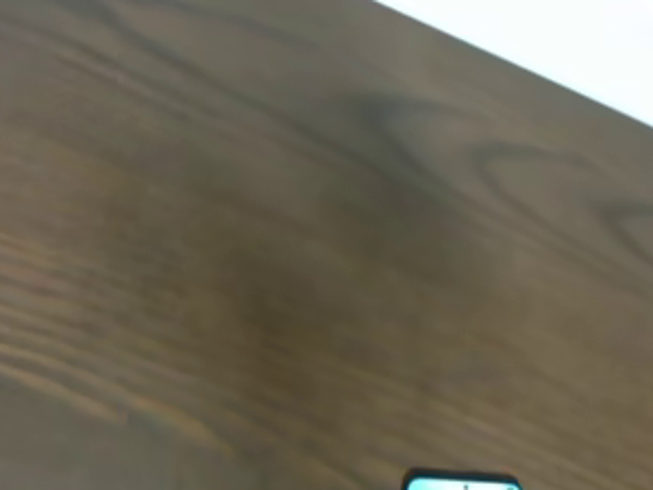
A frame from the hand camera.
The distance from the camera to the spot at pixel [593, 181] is 52.5 centimeters.
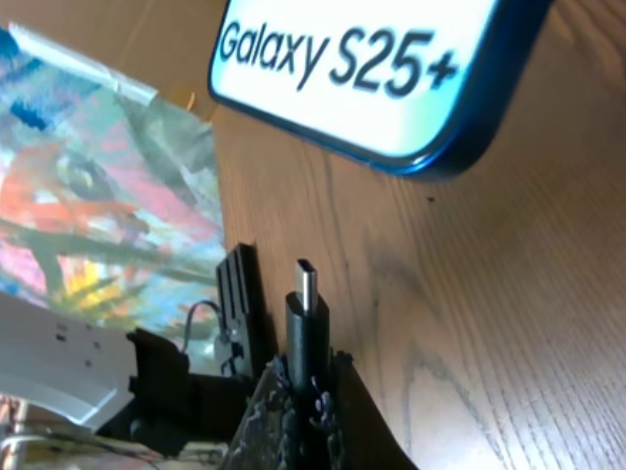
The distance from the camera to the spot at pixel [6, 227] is 95.5 centimeters.
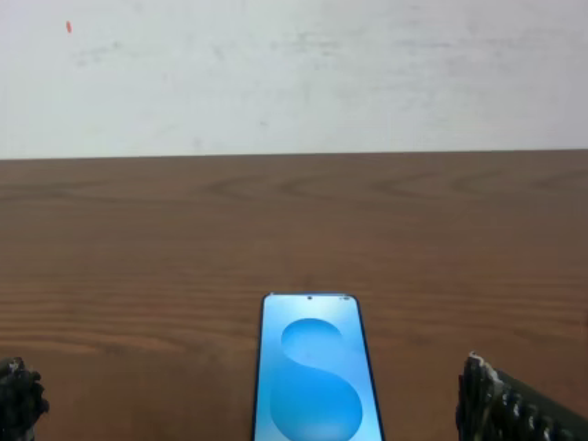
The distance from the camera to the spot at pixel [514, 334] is 33.9 centimeters.
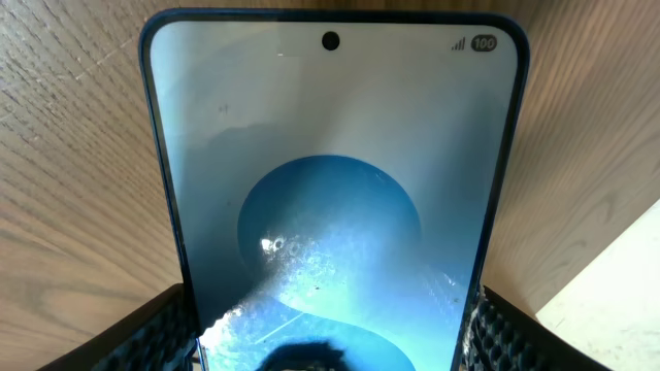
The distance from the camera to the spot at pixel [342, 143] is 7.1 centimeters.
